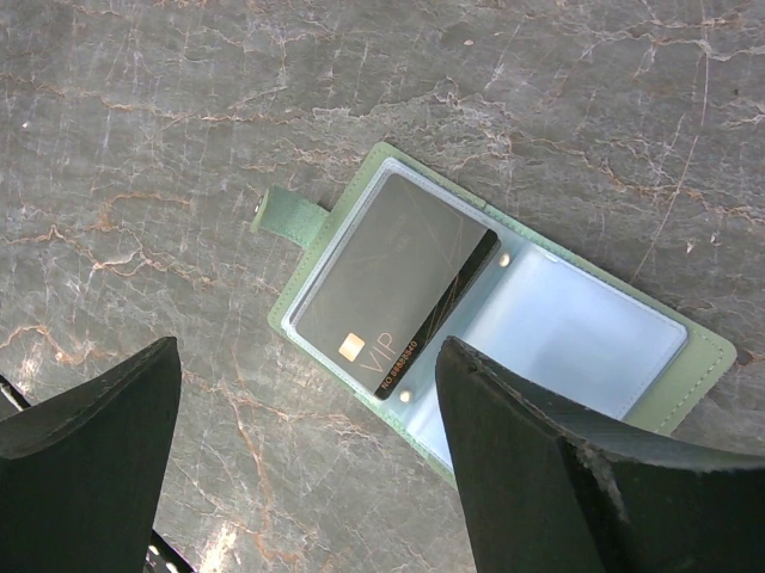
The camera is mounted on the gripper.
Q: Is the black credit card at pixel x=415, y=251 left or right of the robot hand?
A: Confirmed: right.
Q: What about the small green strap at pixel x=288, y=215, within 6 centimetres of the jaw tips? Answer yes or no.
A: No
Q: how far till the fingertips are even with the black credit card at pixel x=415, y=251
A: About 7 centimetres along the axis.
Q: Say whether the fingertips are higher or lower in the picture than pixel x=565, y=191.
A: The fingertips are lower in the picture.
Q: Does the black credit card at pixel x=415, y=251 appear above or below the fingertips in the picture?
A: In the picture, the black credit card at pixel x=415, y=251 is above the fingertips.
